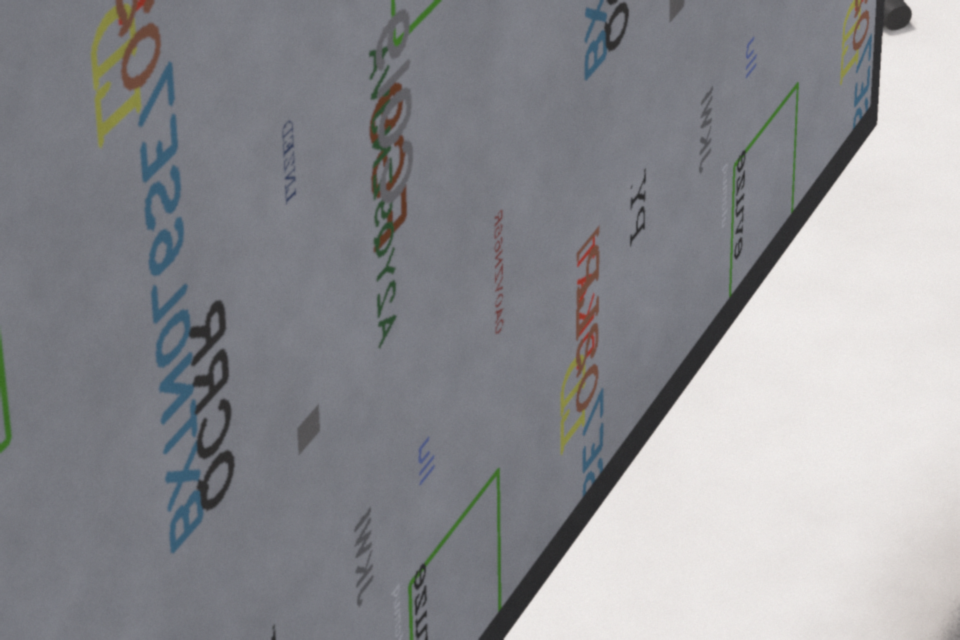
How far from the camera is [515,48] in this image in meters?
0.73

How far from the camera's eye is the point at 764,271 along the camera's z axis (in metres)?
0.93

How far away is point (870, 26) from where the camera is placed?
0.96 metres

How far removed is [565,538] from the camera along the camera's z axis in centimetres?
83.1

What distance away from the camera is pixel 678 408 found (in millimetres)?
1110

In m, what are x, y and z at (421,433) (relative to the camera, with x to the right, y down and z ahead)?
(-0.012, 0.023, 0.731)

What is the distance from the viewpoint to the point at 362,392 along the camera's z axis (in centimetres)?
69.7

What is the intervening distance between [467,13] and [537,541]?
0.16 meters

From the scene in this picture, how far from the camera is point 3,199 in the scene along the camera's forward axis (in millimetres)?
549

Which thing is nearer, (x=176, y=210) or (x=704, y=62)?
(x=176, y=210)

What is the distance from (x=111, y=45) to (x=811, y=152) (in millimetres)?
398

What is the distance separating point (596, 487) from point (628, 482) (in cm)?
23.6

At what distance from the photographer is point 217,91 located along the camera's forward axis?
60.8cm

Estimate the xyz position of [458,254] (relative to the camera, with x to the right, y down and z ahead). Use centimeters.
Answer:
(-0.4, -1.3, 72.7)

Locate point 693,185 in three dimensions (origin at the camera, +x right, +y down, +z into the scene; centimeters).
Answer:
(5.1, -3.2, 85.6)

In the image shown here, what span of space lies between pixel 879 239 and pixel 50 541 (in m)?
0.64

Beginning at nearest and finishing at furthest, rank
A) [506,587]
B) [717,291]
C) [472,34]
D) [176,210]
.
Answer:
[176,210], [472,34], [506,587], [717,291]

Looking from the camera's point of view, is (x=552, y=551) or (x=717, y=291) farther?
(x=717, y=291)

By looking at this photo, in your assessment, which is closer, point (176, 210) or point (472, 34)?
point (176, 210)

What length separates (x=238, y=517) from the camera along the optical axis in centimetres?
65.7

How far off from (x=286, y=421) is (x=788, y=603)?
388mm

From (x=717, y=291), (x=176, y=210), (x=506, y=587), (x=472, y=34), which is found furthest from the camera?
(x=717, y=291)
